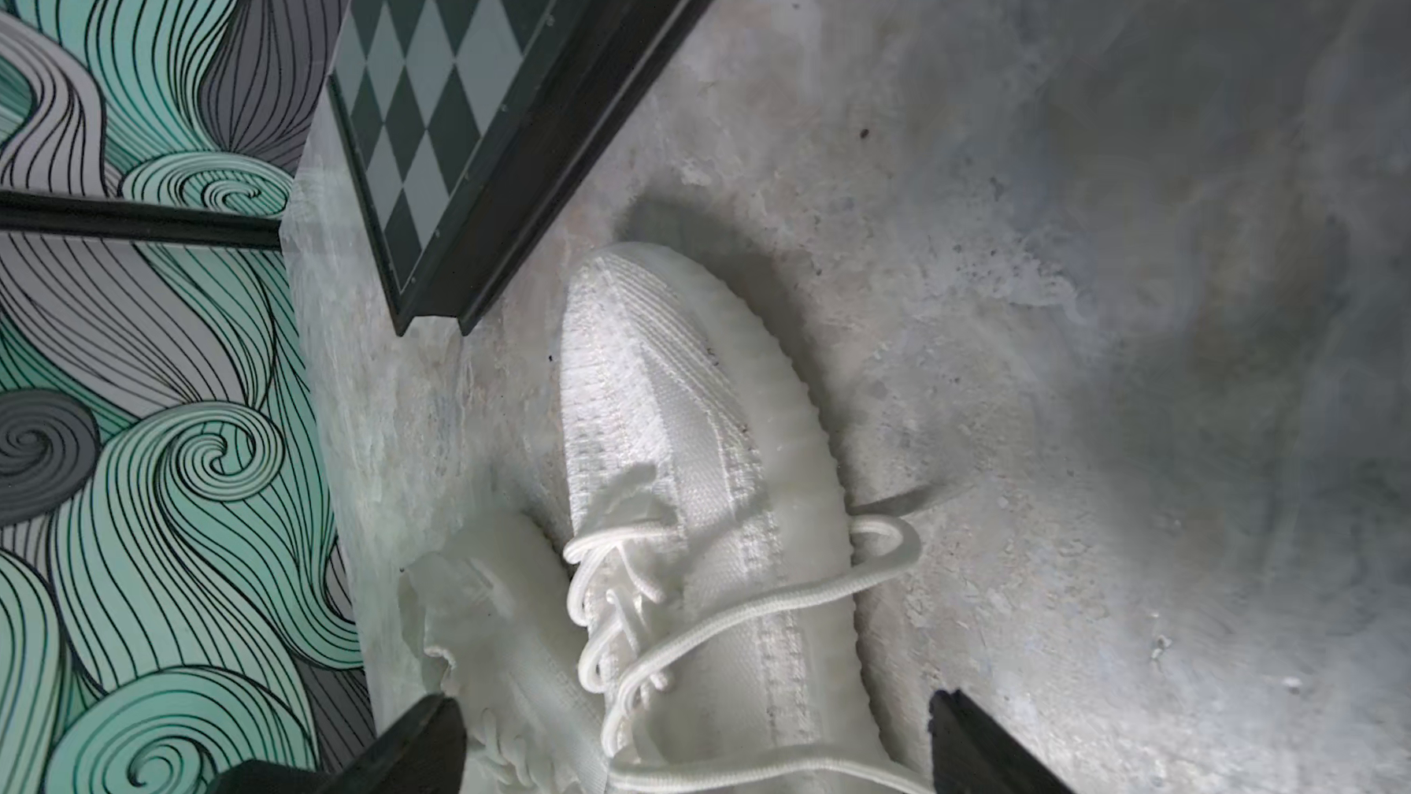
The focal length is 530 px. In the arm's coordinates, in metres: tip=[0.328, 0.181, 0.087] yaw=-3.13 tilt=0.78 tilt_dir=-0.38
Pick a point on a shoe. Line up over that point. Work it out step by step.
Shoe: pixel (714, 584)
Spot straight below the gripper: (860, 580)
Offset right in the picture ~ -0.032 m
Offset up in the picture ~ -0.004 m
Picture right, in the arm's axes = (cos(yaw), sin(yaw)) = (cos(-3.13), sin(-3.13)) = (-1.000, -0.012)
Picture up, in the arm's axes = (-sin(yaw), cos(yaw)) = (0.012, -1.000)
Move = offset right * picture right + offset up * picture up = -0.032 * (-1.000, -0.012) + (-0.004) * (0.012, -1.000) = (0.032, 0.004) m
Target = tip + move = (0.328, 0.181) + (0.032, 0.004) = (0.360, 0.185) m
Distance to move = sqrt(0.032**2 + 0.004**2) = 0.032 m
Lined up already (within 0.02 m)? 0.032 >= 0.02, so no
